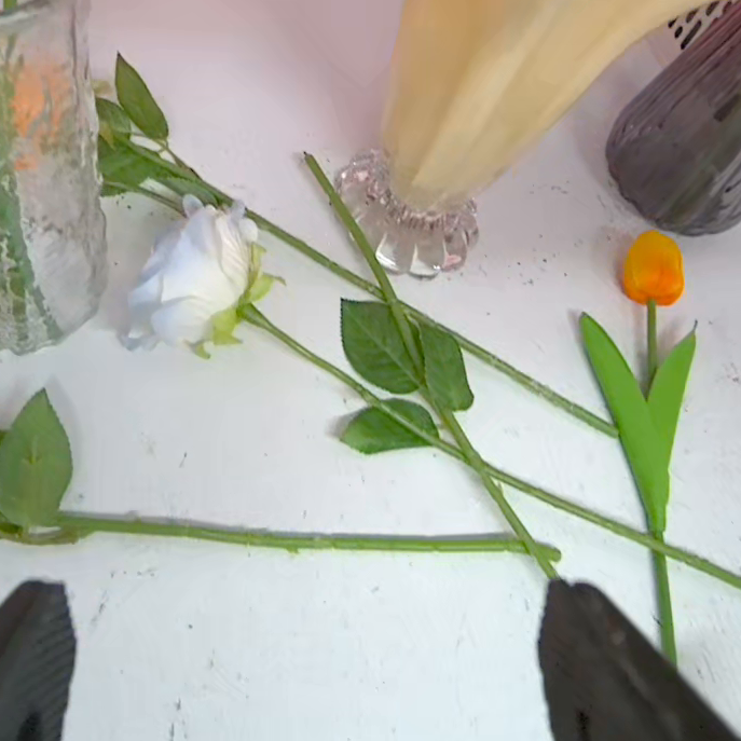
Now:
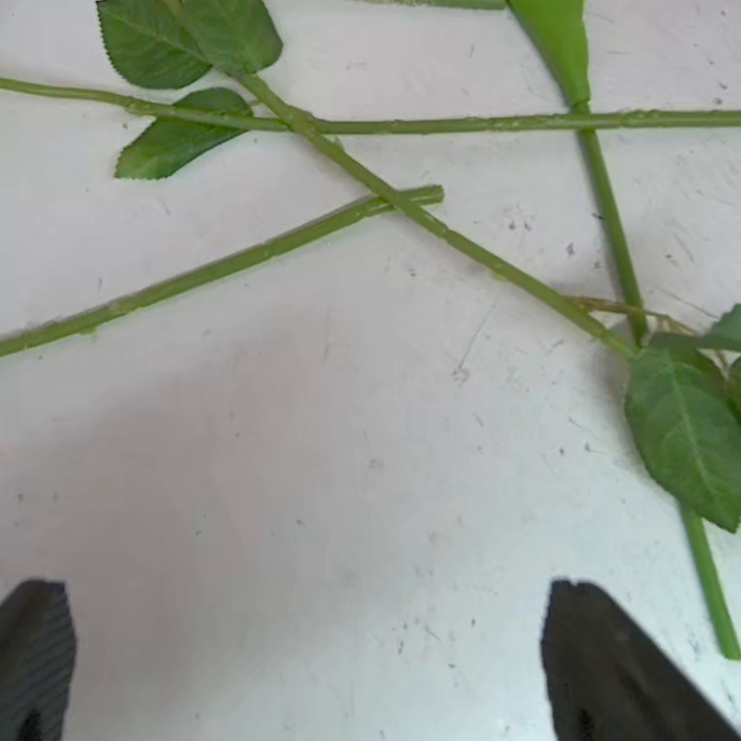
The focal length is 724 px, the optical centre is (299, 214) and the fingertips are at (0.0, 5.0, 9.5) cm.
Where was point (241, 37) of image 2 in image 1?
[450, 380]
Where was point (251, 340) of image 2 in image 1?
[406, 609]
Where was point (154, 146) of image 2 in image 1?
[369, 428]
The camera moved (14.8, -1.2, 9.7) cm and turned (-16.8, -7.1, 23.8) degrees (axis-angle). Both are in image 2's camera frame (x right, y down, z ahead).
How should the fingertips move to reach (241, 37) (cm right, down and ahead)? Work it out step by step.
Same point in image 1: (450, 380)
Lens distortion: small
Without the rotation = (450, 380) rotated by (16.8, 7.1, -23.8) degrees = (555, 77)
Shift in x = 555 - 241 = 314 px
Pixels from centre = 555 - 299 = 256 px
Depth = (focal length * move right - pixels from centre * move ahead) / shift = (724 * 14.8 - 256 * 9.7) / 314 = (10715.2 - 2483.2) / 314 = 8232 / 314 = 26.2 cm
Right of the camera: about -2.1 cm
Down from the camera: about -6.0 cm
Offset = (right, down, depth) - fingertips = (-2.1, -6.0, 26.2) - (0.0, 5.0, 9.5) = (-2.1, -11.0, 16.7) cm
Between the fingers? no
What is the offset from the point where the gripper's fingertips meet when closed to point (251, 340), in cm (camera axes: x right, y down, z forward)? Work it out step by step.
Same point in image 1: (406, 609)
Lens distortion: small
Without the rotation = (406, 609) rotated by (16.8, 7.1, -23.8) degrees = (584, 293)
Shift in x = 584 - 251 = 333 px
Pixels from centre = 584 - 299 = 285 px
Depth = (focal length * move right - pixels from centre * move ahead) / shift = (724 * 14.8 - 285 * 9.7) / 333 = (10715.2 - 2764.5) / 333 = 7950.7 / 333 = 23.9 cm
Right of the camera: about -1.6 cm
Down from the camera: about 3.9 cm
Offset = (right, down, depth) - fingertips = (-1.6, 3.9, 23.9) - (0.0, 5.0, 9.5) = (-1.6, -1.1, 14.4) cm
Between the fingers? no
